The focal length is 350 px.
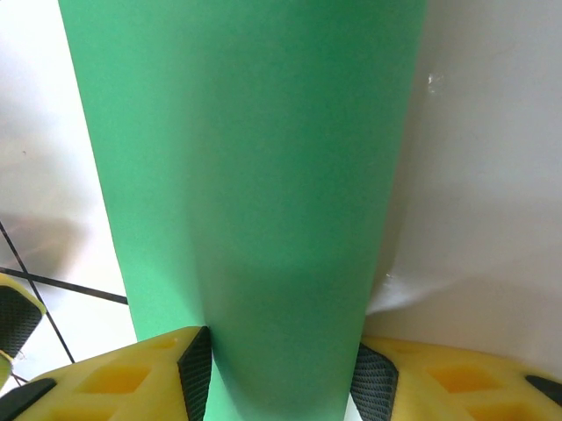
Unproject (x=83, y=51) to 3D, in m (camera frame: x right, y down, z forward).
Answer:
(-0.042, -0.035, 0.073)

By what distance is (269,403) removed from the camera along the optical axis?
88 mm

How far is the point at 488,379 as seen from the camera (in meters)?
0.06

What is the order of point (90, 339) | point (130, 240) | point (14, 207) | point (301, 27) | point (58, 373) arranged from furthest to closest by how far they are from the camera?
point (90, 339) > point (14, 207) > point (130, 240) > point (58, 373) > point (301, 27)

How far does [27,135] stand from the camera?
3.76 inches

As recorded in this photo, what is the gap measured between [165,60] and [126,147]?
26 millimetres

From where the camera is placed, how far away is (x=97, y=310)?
0.13 m

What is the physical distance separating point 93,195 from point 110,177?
0.01 m

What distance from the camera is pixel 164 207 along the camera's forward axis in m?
0.08

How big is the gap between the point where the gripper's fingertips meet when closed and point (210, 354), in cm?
2.2

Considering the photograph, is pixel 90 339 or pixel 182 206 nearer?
pixel 182 206

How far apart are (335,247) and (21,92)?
89 millimetres

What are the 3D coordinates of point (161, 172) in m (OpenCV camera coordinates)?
(-0.026, -0.009, 0.075)

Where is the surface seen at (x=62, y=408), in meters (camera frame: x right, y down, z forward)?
(-0.037, 0.033, 0.058)

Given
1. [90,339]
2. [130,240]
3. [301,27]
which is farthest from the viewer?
[90,339]

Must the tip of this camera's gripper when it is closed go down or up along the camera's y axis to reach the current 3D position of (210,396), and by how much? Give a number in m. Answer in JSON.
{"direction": "down", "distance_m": 0.022}

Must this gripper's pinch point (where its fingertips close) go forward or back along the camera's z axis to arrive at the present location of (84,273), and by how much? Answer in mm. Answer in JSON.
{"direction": "forward", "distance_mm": 29}

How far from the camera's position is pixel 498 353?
66mm

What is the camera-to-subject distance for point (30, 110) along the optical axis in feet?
0.29

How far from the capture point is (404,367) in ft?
0.22

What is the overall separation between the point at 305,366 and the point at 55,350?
0.524 feet

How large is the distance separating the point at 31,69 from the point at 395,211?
90 millimetres

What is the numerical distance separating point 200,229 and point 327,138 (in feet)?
0.12

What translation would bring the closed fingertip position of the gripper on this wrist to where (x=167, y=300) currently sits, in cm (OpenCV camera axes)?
(-3.5, -0.9, 0.7)

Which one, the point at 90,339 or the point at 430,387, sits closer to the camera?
the point at 430,387

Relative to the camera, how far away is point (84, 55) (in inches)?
2.88

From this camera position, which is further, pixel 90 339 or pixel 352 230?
pixel 90 339
